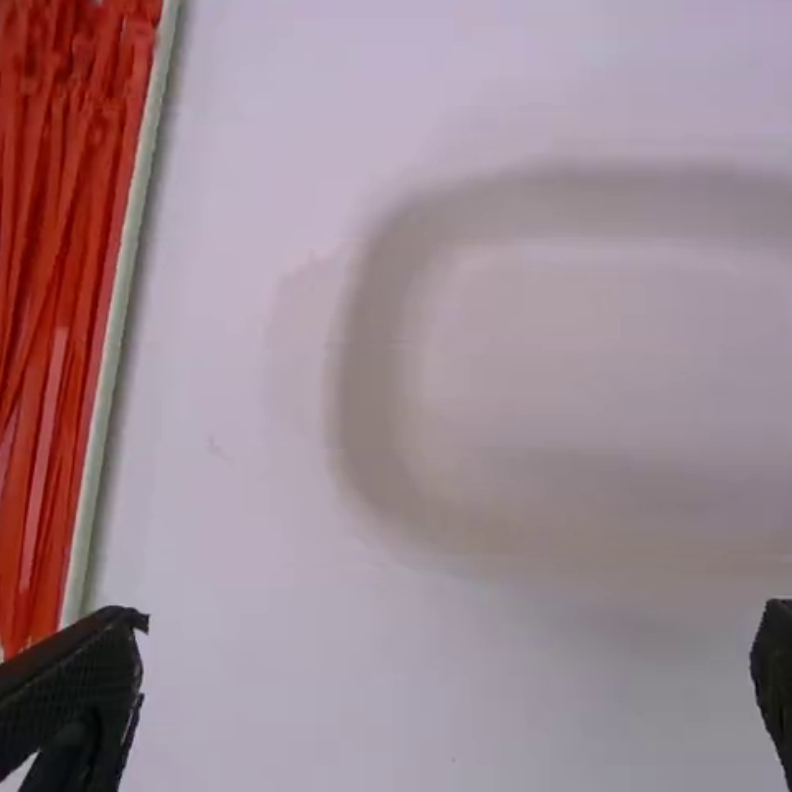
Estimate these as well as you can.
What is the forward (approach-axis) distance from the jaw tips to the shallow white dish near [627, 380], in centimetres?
The shallow white dish near [627, 380]: 15.0 centimetres.
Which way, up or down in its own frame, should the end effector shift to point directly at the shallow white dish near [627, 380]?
Move down.
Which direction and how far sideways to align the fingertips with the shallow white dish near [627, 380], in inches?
About 2.6 inches to the right, I think.
